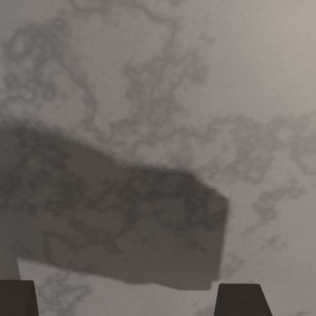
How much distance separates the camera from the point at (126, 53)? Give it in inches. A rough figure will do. Looks like 4 inches.
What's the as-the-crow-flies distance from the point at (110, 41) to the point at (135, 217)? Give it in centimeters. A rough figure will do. It comes to 4 centimeters.
